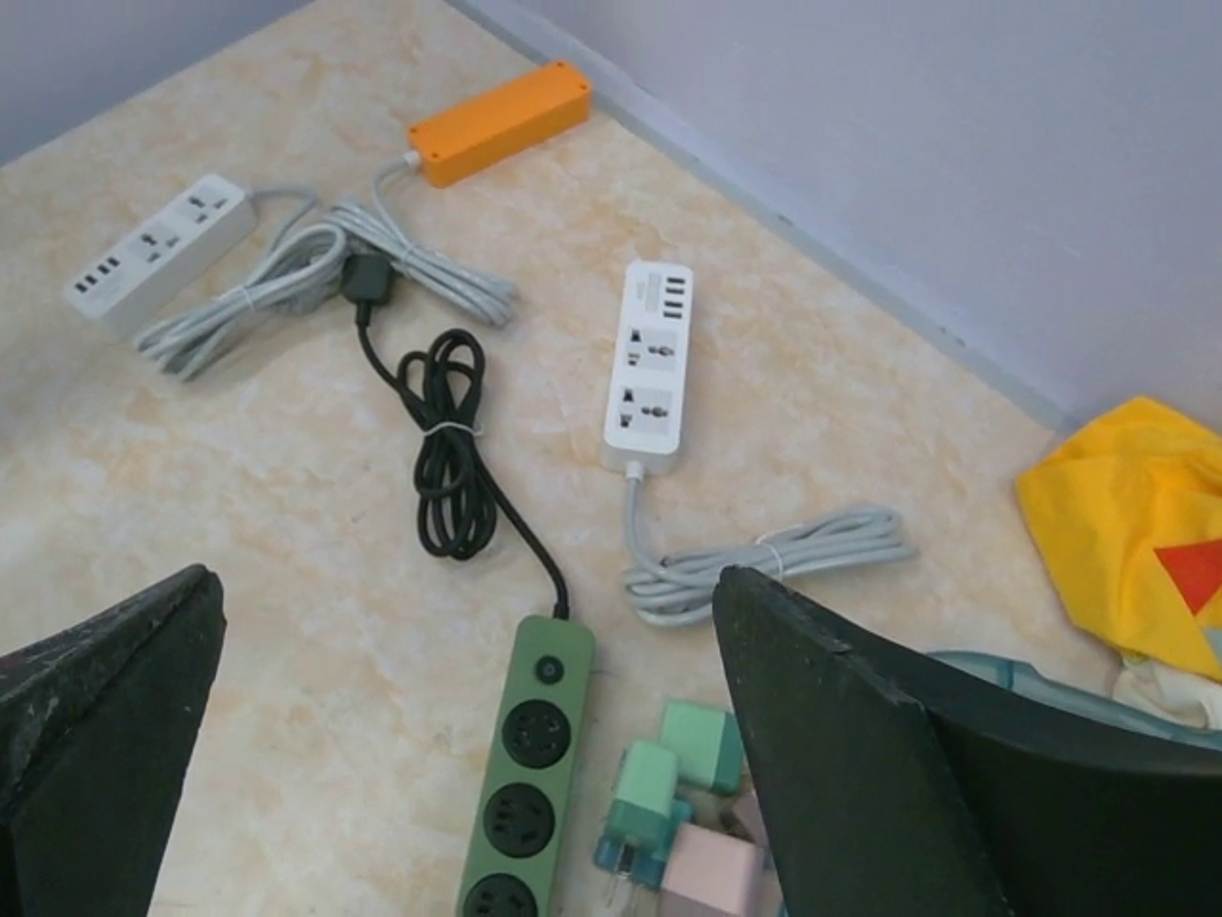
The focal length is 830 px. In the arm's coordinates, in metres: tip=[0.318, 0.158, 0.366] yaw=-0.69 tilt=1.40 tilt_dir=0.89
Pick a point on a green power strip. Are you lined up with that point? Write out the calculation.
Green power strip: pixel (510, 868)
Spot straight below the gripper: (509, 818)
Offset right in the picture ≈ 0.000 m
Offset up in the picture ≈ -0.023 m
Picture right, in the arm's axes = (cos(yaw), sin(yaw)) = (cos(-0.69), sin(-0.69)) = (0.771, -0.637)
Picture up, in the arm's axes = (-sin(yaw), cos(yaw)) = (0.637, 0.771)
Move = offset right × picture right + offset up × picture up = 0.000 × (0.771, -0.637) + (-0.023) × (0.637, 0.771) = (-0.015, -0.018) m
Target = tip + move = (0.318, 0.158) + (-0.015, -0.018) = (0.303, 0.140) m
Distance to move = √((-0.015)² + (-0.018)²) = 0.023 m
Lined up (within 0.02 m)? 0.023 ≥ 0.02, so no
